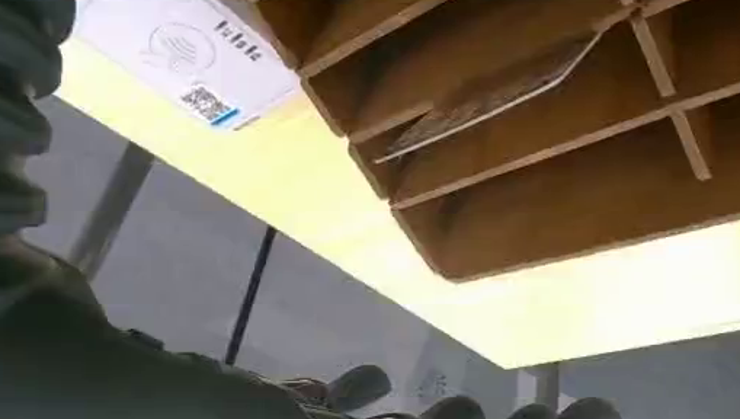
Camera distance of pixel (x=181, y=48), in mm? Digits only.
313

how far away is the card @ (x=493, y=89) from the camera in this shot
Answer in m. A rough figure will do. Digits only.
0.17

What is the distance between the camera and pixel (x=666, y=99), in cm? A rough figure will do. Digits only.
16

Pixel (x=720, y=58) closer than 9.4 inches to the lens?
yes

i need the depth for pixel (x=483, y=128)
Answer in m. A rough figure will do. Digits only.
0.21

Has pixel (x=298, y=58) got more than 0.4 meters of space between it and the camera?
no

